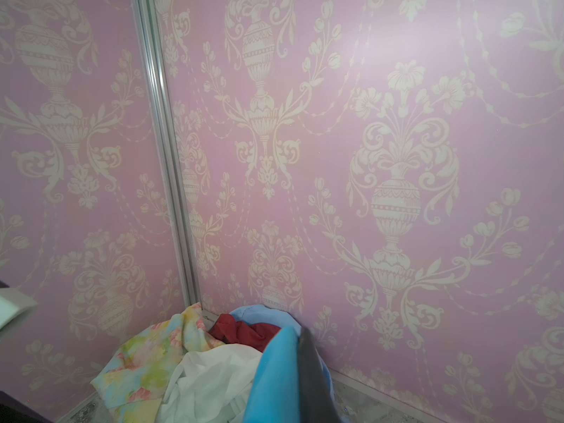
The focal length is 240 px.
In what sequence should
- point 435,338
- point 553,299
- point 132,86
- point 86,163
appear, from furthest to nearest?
point 132,86 → point 86,163 → point 435,338 → point 553,299

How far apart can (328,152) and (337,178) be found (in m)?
0.052

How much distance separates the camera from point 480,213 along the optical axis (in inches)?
13.50

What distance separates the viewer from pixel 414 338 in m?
0.452

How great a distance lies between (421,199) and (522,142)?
0.456 ft

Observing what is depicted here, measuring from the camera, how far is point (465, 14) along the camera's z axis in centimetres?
29.5

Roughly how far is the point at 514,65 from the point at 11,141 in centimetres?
80.1

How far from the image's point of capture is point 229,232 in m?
0.665

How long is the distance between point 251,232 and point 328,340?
1.014ft

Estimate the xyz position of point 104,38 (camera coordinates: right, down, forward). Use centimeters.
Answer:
(-39.6, -36.4, 54.4)

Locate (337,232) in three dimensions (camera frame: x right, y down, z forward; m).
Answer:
(0.115, 0.039, 0.481)

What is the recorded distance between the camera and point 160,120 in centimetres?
65.3

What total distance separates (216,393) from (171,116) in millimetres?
623

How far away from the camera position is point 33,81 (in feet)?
1.515

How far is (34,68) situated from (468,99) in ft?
2.441

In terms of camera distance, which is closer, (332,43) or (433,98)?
(433,98)

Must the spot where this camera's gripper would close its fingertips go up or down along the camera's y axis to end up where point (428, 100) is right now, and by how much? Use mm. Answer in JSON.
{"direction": "up", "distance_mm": 204}

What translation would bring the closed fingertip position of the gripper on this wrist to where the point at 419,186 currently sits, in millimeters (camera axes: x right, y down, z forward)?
(223, -87, 283)

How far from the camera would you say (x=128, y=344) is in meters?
0.608

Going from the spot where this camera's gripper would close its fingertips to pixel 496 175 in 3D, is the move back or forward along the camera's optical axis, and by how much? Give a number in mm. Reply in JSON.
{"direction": "forward", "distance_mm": 225}

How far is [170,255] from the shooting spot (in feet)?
2.463

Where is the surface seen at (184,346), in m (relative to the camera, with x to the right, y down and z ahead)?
(-0.221, 0.289, 0.563)

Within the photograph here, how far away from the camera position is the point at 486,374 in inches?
15.66

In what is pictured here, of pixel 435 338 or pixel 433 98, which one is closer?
pixel 433 98

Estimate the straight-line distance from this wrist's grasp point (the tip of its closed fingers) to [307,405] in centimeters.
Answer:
3.3

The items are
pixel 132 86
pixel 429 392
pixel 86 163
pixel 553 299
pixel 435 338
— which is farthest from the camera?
pixel 132 86

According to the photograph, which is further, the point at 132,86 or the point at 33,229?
the point at 132,86
